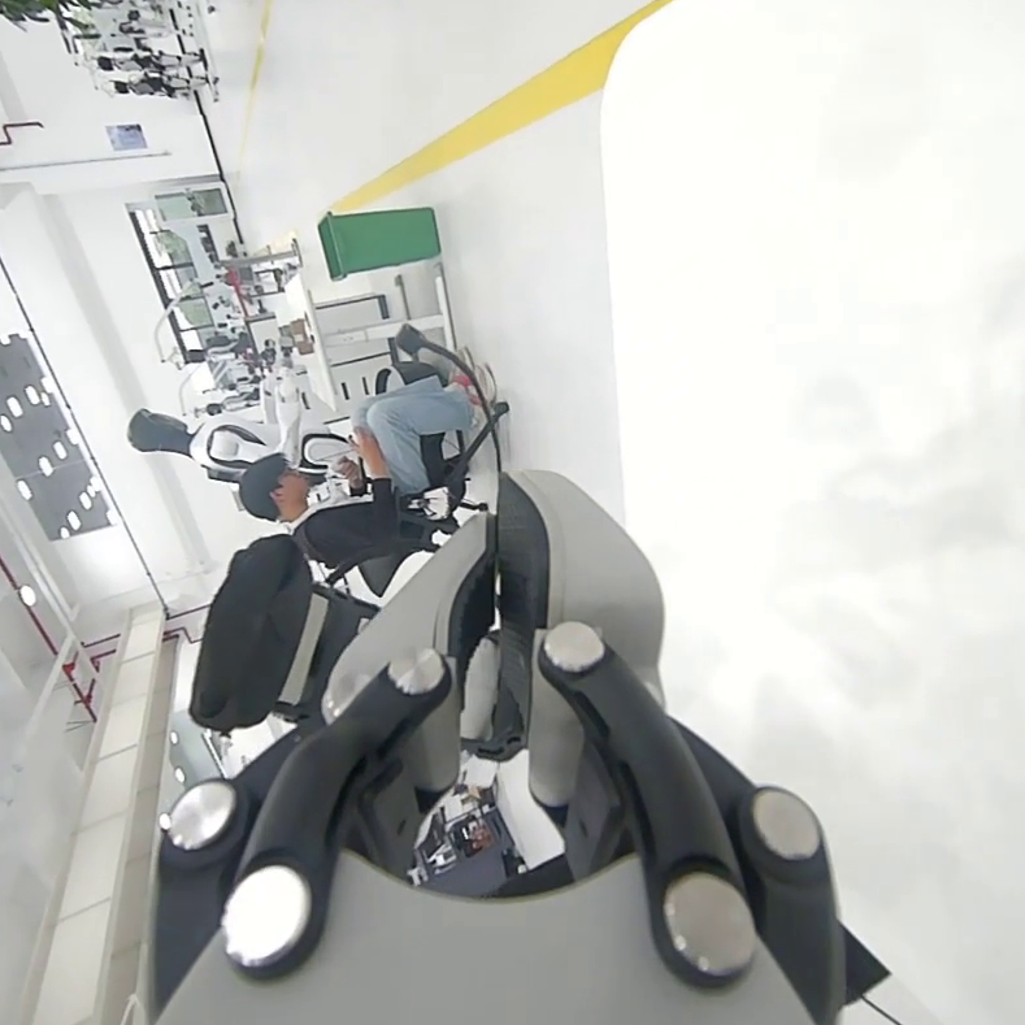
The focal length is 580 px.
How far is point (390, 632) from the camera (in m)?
0.100
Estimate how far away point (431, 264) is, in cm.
264.1
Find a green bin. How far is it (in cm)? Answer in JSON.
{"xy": [376, 239], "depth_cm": 238.2}
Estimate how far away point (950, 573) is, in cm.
27.4
